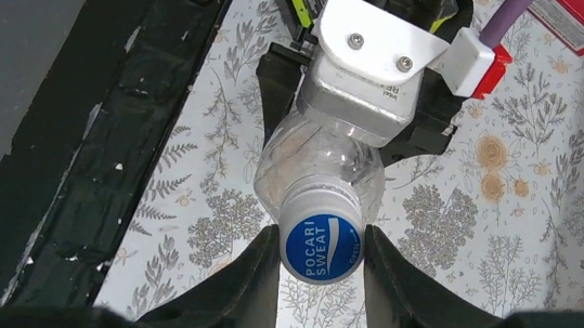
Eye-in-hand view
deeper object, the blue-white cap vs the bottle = The bottle.
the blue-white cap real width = 2.8 cm.
